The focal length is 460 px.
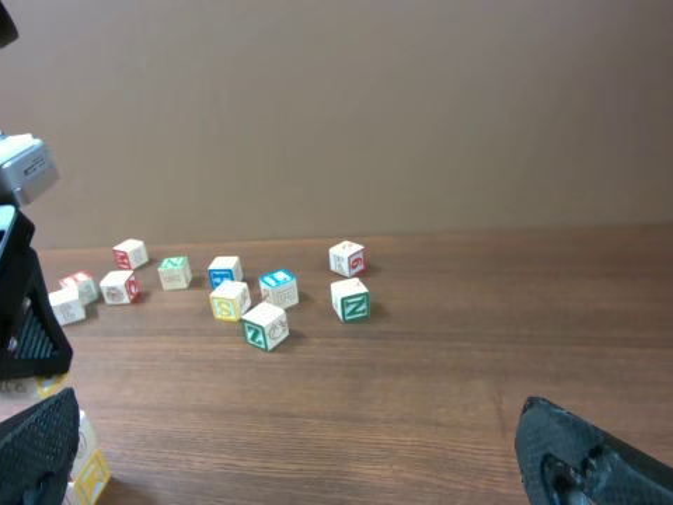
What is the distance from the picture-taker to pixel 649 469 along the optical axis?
2.68 inches

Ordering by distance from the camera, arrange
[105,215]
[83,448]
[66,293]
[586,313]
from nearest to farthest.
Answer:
[83,448] < [586,313] < [66,293] < [105,215]

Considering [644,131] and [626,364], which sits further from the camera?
[644,131]

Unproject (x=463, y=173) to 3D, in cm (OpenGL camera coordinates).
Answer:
(16.1, 10.1, -59.6)

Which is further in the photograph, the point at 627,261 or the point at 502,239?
the point at 502,239

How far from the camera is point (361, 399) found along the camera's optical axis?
35.6cm

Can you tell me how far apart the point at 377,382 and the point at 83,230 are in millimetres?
544

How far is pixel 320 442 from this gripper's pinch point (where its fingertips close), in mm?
246

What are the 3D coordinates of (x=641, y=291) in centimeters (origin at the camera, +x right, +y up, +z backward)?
(29.6, -3.8, -46.6)

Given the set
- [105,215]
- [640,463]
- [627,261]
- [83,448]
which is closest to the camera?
[640,463]

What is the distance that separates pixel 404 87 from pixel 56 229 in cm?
56.1

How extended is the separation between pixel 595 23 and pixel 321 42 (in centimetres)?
29.9

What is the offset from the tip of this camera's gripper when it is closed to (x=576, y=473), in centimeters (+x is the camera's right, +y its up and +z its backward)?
(4.8, -0.2, 1.5)

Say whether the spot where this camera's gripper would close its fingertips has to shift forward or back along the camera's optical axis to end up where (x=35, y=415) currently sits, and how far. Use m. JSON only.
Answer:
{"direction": "back", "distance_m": 0.018}

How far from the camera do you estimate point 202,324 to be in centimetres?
46.2

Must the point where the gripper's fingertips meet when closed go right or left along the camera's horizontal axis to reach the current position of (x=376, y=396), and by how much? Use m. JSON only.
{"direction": "right", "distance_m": 0.039}

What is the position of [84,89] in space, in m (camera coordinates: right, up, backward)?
(-0.338, 0.220, -0.581)

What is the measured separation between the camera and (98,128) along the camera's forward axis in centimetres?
60.4

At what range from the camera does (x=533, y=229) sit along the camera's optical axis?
615 mm

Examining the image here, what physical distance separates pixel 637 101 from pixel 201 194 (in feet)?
1.811

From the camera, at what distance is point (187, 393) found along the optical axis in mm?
372

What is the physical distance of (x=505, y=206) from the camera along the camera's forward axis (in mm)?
612

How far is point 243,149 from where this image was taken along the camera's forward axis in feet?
1.980

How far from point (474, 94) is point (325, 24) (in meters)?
0.195

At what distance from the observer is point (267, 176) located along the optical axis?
0.618 meters

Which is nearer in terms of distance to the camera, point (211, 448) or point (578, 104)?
point (211, 448)

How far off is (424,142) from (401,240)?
12.9 centimetres
